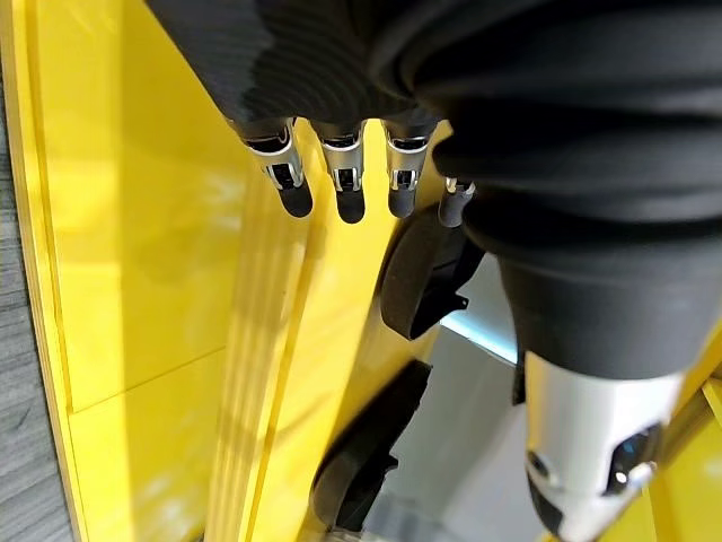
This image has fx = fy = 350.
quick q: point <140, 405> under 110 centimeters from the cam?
yes
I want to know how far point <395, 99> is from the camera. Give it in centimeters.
8.0
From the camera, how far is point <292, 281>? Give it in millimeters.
208
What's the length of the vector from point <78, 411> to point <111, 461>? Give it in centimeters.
13.3
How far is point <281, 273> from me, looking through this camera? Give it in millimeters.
205
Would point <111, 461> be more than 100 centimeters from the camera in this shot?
no
